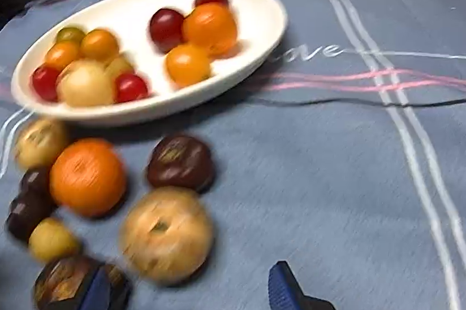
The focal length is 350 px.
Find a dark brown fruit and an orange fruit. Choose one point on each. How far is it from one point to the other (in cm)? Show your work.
Dark brown fruit: at (181, 161), depth ≈ 19.2 cm
Orange fruit: at (87, 173), depth ≈ 18.5 cm
Offset in the image plane ≈ 5.2 cm
Depth offset = 19.2 − 18.5 = 0.7 cm
Distance = √(offset in the image plane² + depth offset²) = √(5.2² + 0.7²) = 5.2 cm
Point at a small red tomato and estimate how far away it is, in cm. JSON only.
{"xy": [131, 87], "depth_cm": 23.8}
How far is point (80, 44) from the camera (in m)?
0.31
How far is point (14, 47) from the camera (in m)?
0.42
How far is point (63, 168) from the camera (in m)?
0.19
